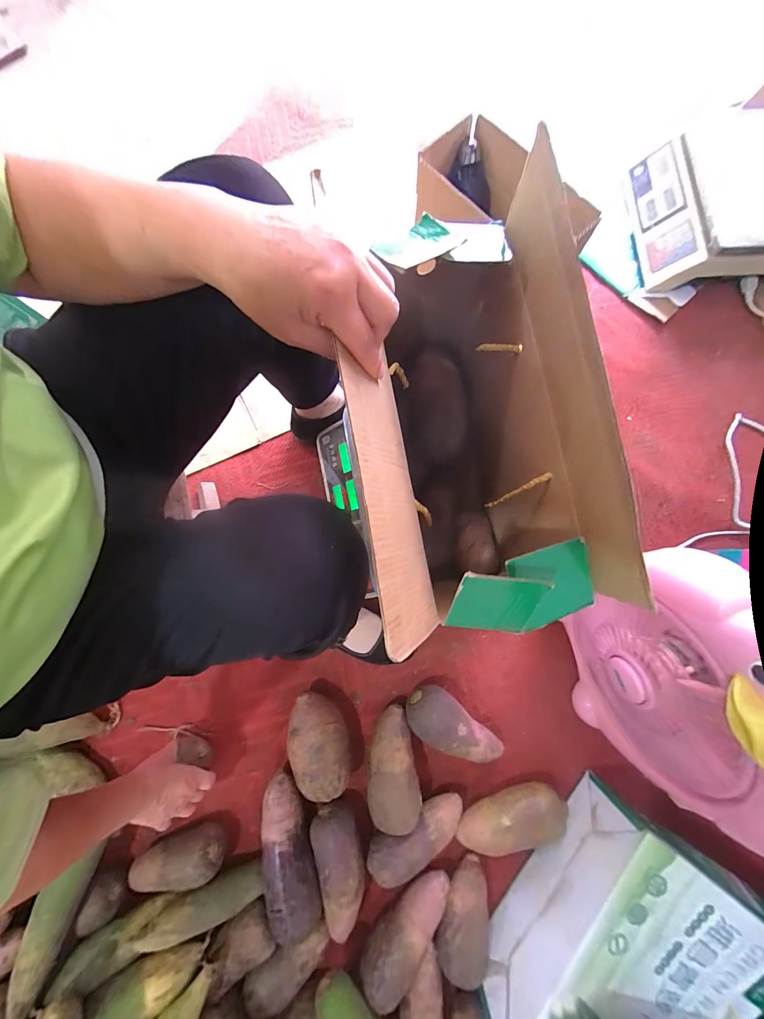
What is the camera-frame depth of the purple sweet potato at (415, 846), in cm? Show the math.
Edge pixels: (368, 871), (462, 810)
True span across the view: about 18.1 cm
Span in the image = sqrt((462 - 368)^2 + (871 - 810)^2) = 112 px
Focal length: about 340 px
Distance = focal length * true span / span in the image = 340 * 18.1 / 112 = 54.9 cm
